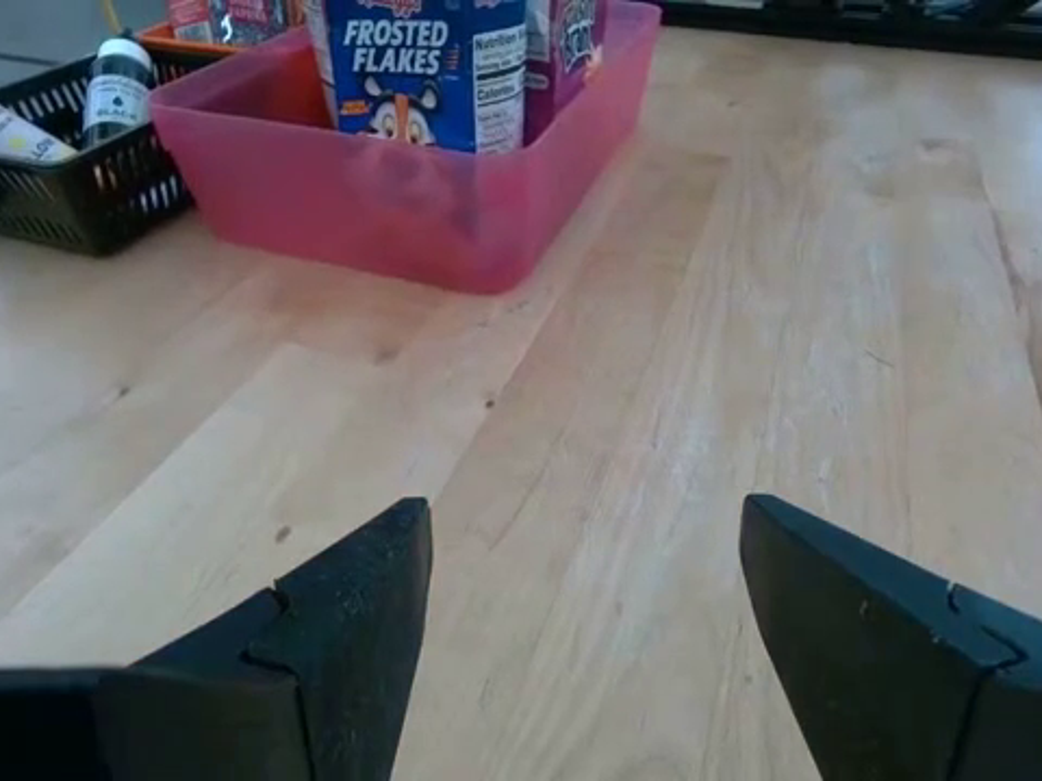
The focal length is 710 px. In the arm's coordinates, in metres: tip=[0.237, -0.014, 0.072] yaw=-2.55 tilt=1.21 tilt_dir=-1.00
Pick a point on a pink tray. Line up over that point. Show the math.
Pink tray: at (441, 218)
Where the gripper would land: (544, 752)
Gap right in the picture: about -0.039 m
Gap up in the picture: about 0.195 m
Picture right, in the arm's axes = (cos(yaw), sin(yaw)) = (cos(-2.55), sin(-2.55)) = (-0.830, -0.558)
Picture up, in the arm's axes = (-sin(yaw), cos(yaw)) = (0.558, -0.830)
Move = gap right * picture right + gap up * picture up = -0.039 * (-0.830, -0.558) + 0.195 * (0.558, -0.830) = (0.141, -0.140) m
Goal = tip + move = (0.237, -0.014) + (0.141, -0.140) = (0.378, -0.154) m
Distance to move = sqrt(0.141^2 + (-0.140)^2) = 0.199 m
Lined up to begin with (within 0.02 m)? 0.199 >= 0.02, so no
